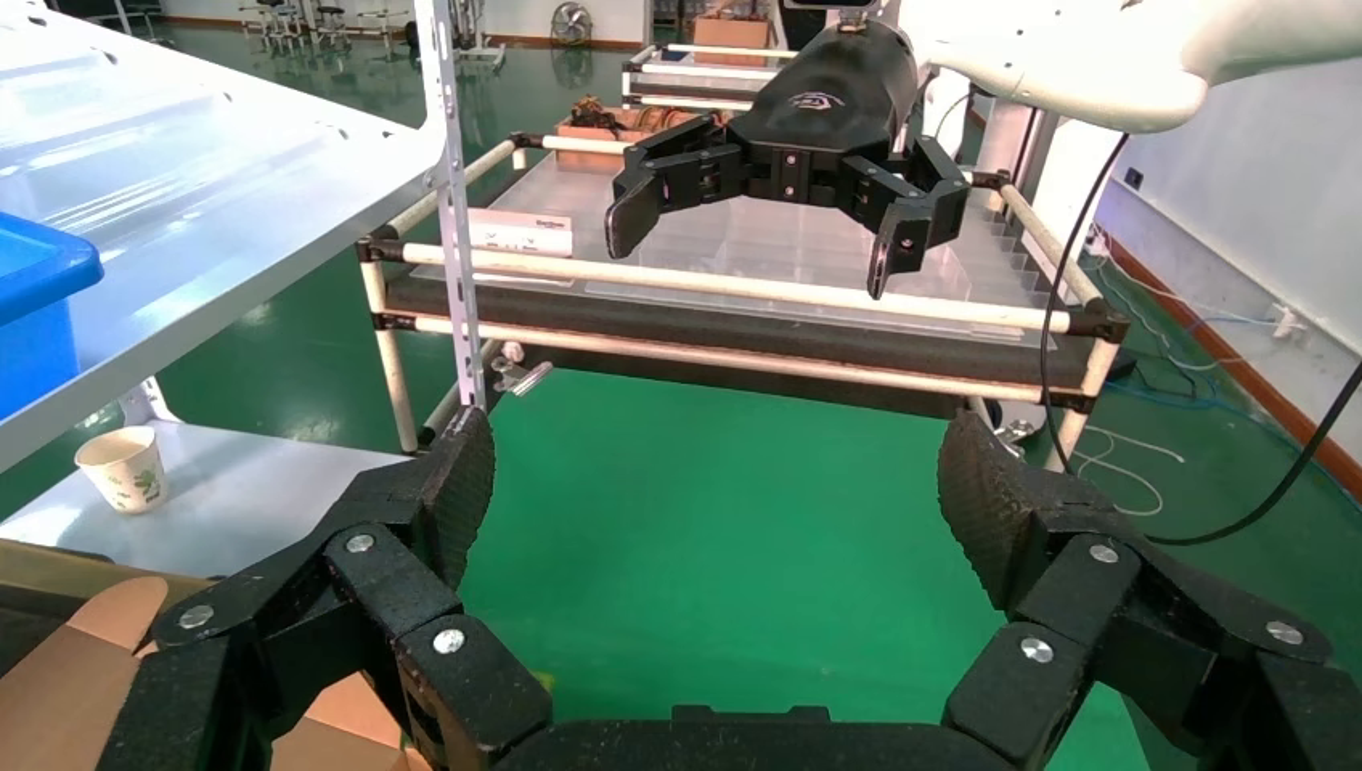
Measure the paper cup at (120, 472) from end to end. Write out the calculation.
Actual size: about 9.6 cm
Opposite edges: (111, 432), (131, 513)
Apparent size = sqrt((131 - 111)^2 + (513 - 432)^2) = 83 px
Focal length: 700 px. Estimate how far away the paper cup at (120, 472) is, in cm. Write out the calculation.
Depth = focal length * actual size / apparent size = 700 * 9.6 / 83 = 81.0 cm
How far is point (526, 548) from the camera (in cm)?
60.1
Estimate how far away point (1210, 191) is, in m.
2.620
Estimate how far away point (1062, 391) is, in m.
0.954
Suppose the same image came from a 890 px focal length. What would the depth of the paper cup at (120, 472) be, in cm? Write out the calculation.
Depth = focal length * actual size / apparent size = 890 * 9.6 / 83 = 102.9 cm
